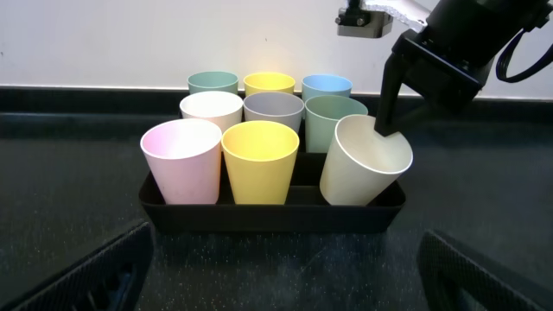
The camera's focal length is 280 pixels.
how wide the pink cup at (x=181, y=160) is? Roughly 0.065 m.
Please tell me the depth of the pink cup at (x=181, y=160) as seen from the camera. The depth is 0.239 m.
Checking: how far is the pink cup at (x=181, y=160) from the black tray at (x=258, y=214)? Roughly 0.088 m in a straight line.
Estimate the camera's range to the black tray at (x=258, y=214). About 0.266 m from the camera.
